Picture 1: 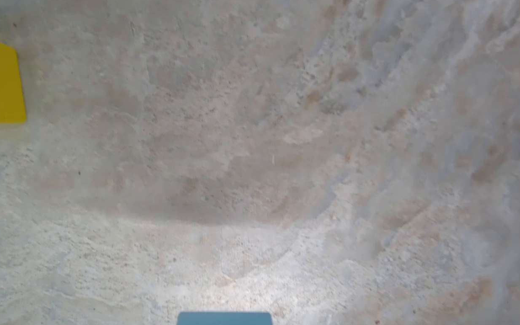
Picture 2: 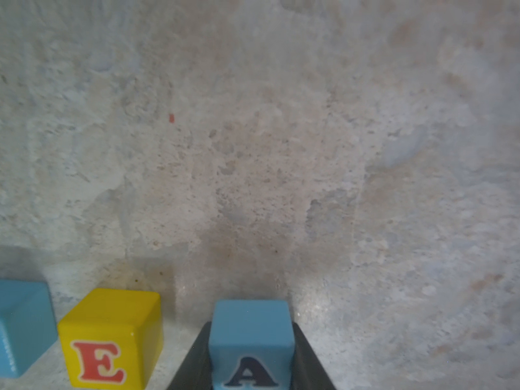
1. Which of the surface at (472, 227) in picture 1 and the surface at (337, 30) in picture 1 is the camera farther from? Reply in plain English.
The surface at (472, 227) in picture 1 is deeper.
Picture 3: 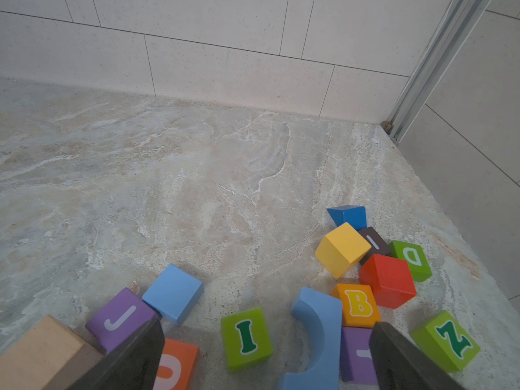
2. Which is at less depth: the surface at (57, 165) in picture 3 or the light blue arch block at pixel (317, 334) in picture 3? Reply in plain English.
the light blue arch block at pixel (317, 334) in picture 3
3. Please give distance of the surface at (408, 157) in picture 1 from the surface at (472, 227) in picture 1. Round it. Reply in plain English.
roughly 0.05 m
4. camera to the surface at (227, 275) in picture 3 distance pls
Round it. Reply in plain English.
Somewhere near 0.18 m.
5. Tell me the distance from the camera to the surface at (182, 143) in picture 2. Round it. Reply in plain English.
Around 0.07 m.
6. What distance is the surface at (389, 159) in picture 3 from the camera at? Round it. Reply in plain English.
It's about 0.34 m away.
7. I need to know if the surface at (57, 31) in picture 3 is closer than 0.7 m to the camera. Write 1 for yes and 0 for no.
1
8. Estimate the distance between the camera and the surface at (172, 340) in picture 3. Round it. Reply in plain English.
Around 0.14 m.
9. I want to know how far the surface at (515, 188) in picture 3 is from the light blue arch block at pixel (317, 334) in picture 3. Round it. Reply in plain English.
My estimate is 0.31 m.
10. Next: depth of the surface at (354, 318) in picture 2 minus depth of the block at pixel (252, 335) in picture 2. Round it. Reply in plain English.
Roughly 0.02 m farther from the camera.
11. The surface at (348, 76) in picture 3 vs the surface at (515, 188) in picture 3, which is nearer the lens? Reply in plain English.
The surface at (515, 188) in picture 3 is in front.
